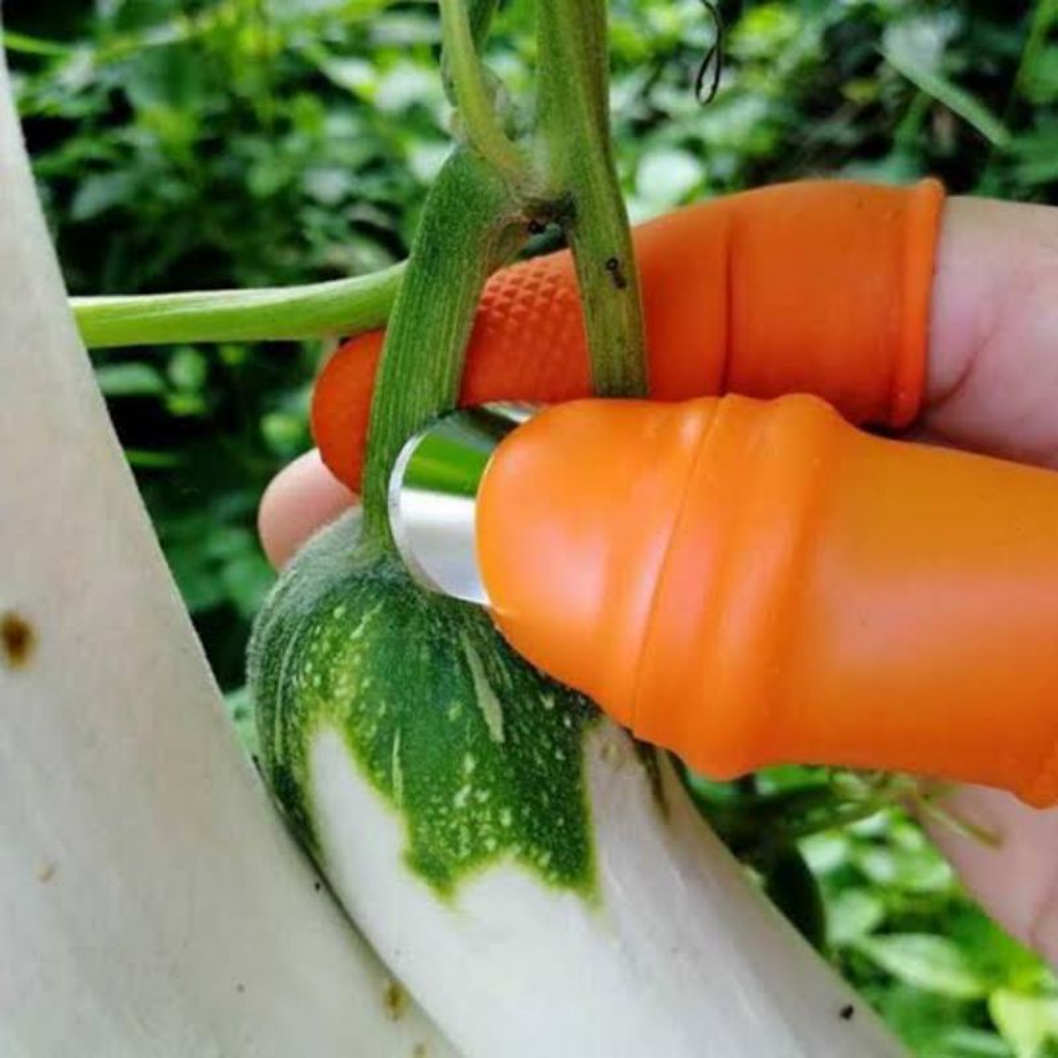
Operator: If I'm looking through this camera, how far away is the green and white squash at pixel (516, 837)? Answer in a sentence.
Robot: The estimated depth of the green and white squash at pixel (516, 837) from the camera is 26.2 cm.
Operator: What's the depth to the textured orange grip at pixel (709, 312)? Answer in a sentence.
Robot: The textured orange grip at pixel (709, 312) has a depth from the camera of 27.3 cm.
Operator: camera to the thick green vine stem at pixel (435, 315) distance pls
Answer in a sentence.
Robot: From the lens, the thick green vine stem at pixel (435, 315) is about 25.6 cm away.
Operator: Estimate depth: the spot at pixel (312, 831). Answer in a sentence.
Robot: The distance from the camera to the spot at pixel (312, 831) is 27.1 cm.
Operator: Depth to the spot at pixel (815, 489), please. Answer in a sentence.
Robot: The image puts the spot at pixel (815, 489) at a depth of 23.0 cm.
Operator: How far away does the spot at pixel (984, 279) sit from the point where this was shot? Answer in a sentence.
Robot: From the viewpoint of this photo, the spot at pixel (984, 279) is 28.7 cm away.
